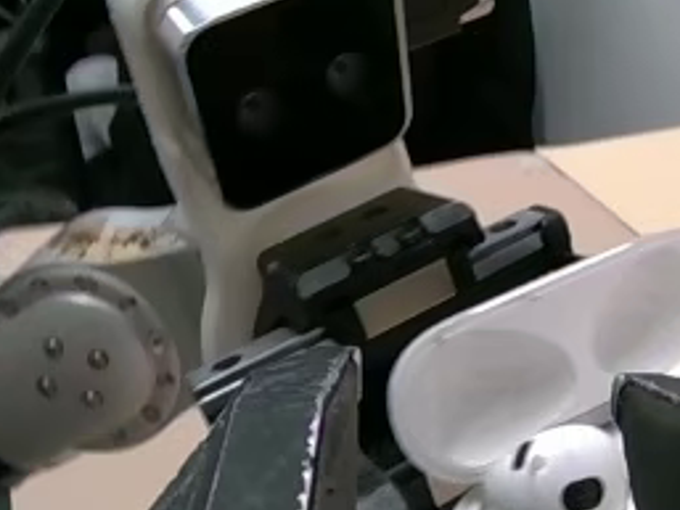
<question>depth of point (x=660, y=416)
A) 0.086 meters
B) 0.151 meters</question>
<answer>A) 0.086 meters</answer>
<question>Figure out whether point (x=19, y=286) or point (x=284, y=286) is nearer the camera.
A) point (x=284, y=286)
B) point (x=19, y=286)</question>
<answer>A) point (x=284, y=286)</answer>
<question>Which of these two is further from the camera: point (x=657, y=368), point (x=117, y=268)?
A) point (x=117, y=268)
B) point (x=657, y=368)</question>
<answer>A) point (x=117, y=268)</answer>
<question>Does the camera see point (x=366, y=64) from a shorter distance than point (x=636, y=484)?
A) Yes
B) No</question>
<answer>B) No</answer>
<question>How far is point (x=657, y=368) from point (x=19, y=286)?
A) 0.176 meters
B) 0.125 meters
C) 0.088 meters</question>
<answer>A) 0.176 meters</answer>
